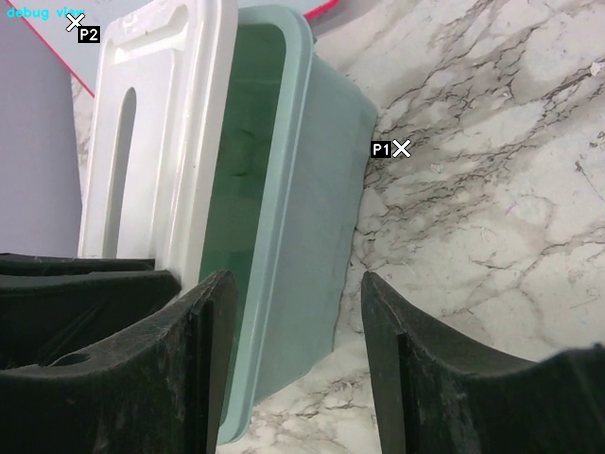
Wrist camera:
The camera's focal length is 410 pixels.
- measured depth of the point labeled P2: 49.3 cm
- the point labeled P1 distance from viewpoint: 34.9 cm
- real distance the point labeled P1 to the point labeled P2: 42.3 cm
